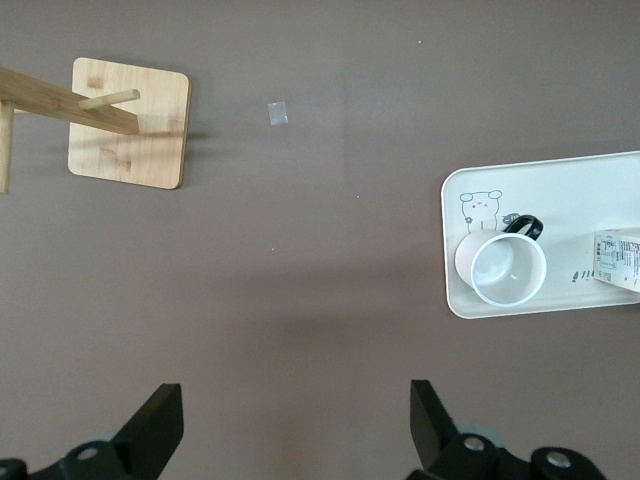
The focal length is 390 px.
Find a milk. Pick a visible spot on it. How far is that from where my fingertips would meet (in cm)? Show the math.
Where the fingertips would meet: at (298, 390), depth ~ 16.4 cm
Milk: at (617, 257), depth ~ 51.9 cm
Forward = object depth - fingertip depth = 51.9 - 16.4 = 35.5 cm
Right of the fingertips ~ 40.8 cm
Down from the fingertips ~ -4.5 cm
Total distance = sqrt(forward**2 + right**2 + down**2) = sqrt(35.5**2 + 40.8**2 + (-4.5)**2) = 54.3 cm
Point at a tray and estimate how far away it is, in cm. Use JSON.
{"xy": [580, 190], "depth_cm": 54.8}
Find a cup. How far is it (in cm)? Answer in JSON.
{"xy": [506, 270], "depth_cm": 56.8}
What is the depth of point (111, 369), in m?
0.60
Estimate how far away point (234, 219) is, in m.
0.57
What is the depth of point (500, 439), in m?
0.60
